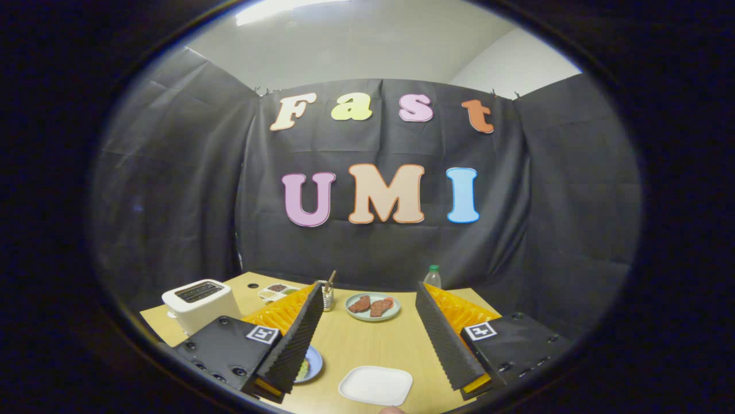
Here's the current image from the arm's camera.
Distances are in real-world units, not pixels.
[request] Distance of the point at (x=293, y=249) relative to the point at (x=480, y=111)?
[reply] Estimated: 55.9 inches.
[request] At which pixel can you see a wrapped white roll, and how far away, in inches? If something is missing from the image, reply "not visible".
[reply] not visible
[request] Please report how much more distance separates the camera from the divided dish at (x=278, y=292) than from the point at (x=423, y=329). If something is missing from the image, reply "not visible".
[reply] The divided dish at (x=278, y=292) is farther by 5.9 inches.
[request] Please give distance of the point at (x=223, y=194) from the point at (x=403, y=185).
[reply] Approximately 37.3 inches.
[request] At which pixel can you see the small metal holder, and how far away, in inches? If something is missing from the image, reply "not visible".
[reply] (x=328, y=298), 23.6 inches
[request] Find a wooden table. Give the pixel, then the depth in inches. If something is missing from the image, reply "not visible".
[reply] (x=368, y=344), 15.8 inches
